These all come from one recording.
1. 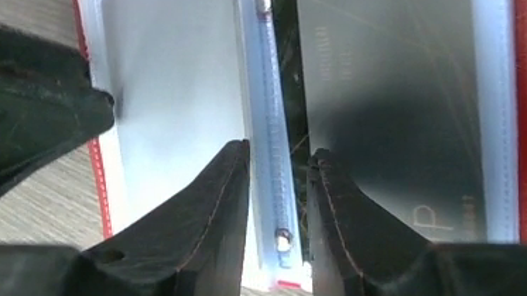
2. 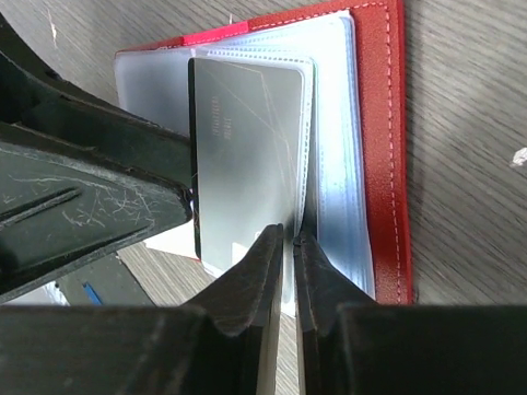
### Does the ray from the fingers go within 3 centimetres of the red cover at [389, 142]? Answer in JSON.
{"result": false}

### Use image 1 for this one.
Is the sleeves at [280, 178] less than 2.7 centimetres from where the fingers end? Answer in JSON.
{"result": true}

